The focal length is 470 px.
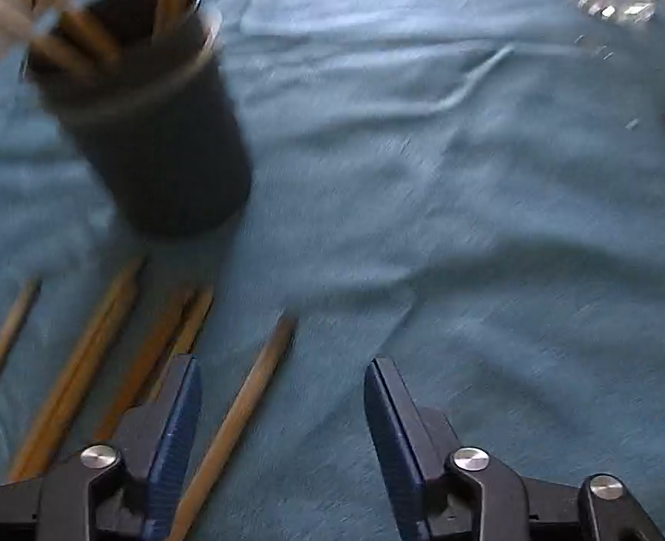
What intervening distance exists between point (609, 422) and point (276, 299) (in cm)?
14.2

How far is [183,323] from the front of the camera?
0.19 m

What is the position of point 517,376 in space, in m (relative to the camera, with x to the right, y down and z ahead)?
(0.069, 0.039, 0.161)

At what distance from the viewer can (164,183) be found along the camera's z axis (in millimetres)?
186

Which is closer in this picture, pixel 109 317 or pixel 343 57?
pixel 109 317

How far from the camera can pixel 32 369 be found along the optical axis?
7.35 inches

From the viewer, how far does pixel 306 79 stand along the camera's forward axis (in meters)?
0.27

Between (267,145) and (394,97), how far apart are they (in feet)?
0.25

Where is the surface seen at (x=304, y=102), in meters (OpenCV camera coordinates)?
(-0.015, -0.096, 0.259)

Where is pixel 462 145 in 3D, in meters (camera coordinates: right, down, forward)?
(0.067, -0.062, 0.225)

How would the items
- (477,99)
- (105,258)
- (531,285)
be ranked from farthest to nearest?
(477,99) > (105,258) > (531,285)

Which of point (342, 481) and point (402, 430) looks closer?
point (402, 430)

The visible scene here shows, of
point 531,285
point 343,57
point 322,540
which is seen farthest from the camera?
point 343,57

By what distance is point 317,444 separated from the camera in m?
0.16

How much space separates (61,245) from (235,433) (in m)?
0.15

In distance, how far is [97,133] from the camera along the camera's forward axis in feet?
0.51

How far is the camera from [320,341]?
18.0 centimetres

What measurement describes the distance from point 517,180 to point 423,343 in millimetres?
94

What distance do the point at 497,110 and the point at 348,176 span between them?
0.09 meters

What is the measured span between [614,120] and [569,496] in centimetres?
22.5

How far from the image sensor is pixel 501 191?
206mm

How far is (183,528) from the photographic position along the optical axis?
143mm

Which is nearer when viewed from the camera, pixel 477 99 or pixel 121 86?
pixel 121 86
